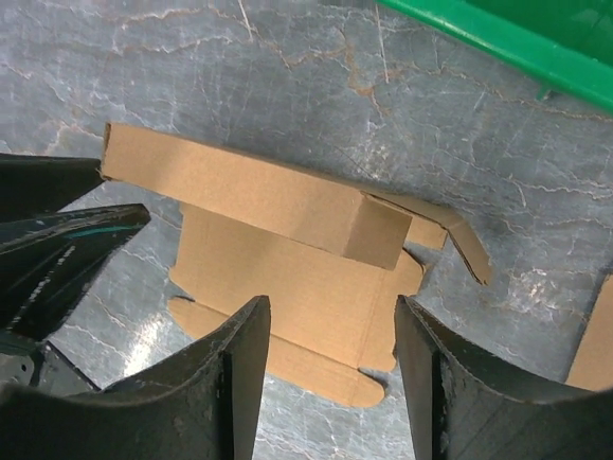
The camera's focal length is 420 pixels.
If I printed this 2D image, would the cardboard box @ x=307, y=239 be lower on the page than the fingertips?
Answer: no
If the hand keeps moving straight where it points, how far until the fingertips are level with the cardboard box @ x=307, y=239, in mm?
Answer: 22 millimetres
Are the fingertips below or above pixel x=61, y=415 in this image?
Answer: above
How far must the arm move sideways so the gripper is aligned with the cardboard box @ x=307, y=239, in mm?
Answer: left by 8 millimetres
